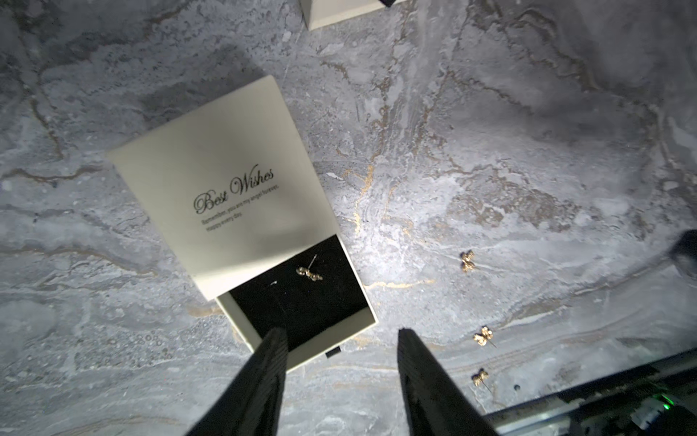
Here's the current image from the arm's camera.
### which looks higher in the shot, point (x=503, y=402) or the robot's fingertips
The robot's fingertips are higher in the shot.

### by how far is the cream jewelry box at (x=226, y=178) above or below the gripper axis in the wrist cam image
Estimate: 4.7 cm up.

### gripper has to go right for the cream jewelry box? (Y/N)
N

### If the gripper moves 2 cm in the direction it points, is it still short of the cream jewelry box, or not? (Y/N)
Y

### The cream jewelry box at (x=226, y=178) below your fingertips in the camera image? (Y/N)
N.

